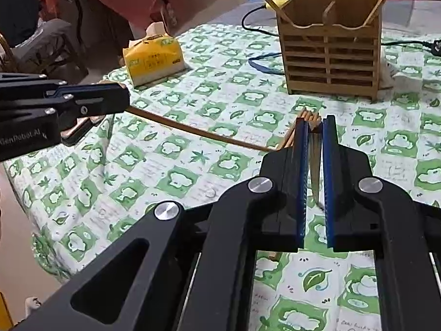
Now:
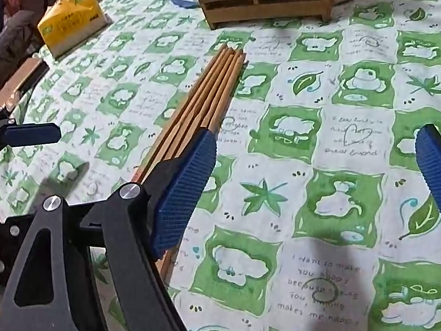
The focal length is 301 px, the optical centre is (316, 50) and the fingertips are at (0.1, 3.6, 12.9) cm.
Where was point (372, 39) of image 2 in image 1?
[405, 117]
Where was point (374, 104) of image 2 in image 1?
[406, 155]
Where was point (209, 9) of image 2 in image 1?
[291, 80]
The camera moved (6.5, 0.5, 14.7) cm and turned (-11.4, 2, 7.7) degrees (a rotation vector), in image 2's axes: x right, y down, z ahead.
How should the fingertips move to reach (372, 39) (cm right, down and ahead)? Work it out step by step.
In image 1: (405, 117)
Lens distortion: too large to triangulate
Depth ≈ 25.6 cm
Right of the camera = (x - centre x) × depth / focal length = (372 - 316) × 25.6 / 301 = 4.8 cm
Down from the camera = (y - centre y) × depth / focal length = (39 - 50) × 25.6 / 301 = -0.9 cm
From the fingertips = (right, down, depth) - fingertips = (4.8, -0.9, 25.6) - (0.1, 3.6, 12.9) = (4.7, -4.5, 12.7) cm
Would the fingertips close on that exact spot? no
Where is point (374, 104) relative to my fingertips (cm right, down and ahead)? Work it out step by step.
In image 1: (406, 155)
Lens distortion: too large to triangulate
Depth ≈ 19.8 cm
Right of the camera = (x - centre x) × depth / focal length = (374 - 316) × 19.8 / 301 = 3.8 cm
Down from the camera = (y - centre y) × depth / focal length = (104 - 50) × 19.8 / 301 = 3.6 cm
From the fingertips = (right, down, depth) - fingertips = (3.8, 3.6, 19.8) - (0.1, 3.6, 12.9) = (3.7, 0.0, 6.9) cm
Would the fingertips close on that exact spot? no
